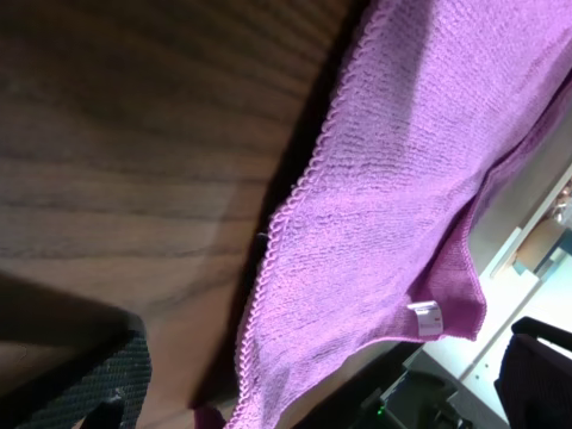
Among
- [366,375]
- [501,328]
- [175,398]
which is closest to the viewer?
[175,398]

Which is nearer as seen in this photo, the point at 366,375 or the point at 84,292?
the point at 84,292

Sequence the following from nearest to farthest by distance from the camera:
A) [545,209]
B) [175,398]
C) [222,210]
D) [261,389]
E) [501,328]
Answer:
1. [222,210]
2. [175,398]
3. [261,389]
4. [545,209]
5. [501,328]

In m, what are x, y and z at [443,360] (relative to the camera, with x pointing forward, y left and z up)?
(3.624, -1.538, -1.422)

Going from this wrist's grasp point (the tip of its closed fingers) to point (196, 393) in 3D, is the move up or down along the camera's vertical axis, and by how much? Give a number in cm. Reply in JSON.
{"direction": "down", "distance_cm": 3.4}

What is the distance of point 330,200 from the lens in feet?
0.40

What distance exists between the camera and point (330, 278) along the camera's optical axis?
6.21 inches

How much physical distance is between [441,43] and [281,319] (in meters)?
0.11

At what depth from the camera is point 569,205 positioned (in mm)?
1042

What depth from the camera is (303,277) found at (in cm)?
13.9

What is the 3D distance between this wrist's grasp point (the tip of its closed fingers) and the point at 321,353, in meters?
0.12

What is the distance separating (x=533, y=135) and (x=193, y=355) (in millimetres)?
279

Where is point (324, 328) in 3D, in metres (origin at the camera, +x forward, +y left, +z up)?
(0.187, -0.019, -0.055)

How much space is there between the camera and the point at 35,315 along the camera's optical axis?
78 millimetres

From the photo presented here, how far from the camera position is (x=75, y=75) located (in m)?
0.06

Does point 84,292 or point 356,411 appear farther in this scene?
point 356,411

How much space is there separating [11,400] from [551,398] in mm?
95

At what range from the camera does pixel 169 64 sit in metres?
0.07

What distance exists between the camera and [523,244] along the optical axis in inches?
43.50

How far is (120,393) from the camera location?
0.287 ft

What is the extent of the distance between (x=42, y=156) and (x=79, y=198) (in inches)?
0.40

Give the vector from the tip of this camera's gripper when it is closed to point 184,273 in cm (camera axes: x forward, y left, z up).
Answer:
(0.7, 3.4, 1.9)

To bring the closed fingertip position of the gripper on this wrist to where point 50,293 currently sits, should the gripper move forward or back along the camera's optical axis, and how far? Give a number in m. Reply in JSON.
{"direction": "back", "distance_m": 0.018}

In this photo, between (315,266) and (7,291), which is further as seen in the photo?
(315,266)

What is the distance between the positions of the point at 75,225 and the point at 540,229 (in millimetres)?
1277

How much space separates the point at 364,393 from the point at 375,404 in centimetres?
1.5

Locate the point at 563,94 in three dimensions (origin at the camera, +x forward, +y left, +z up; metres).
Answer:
(0.252, -0.194, 0.084)
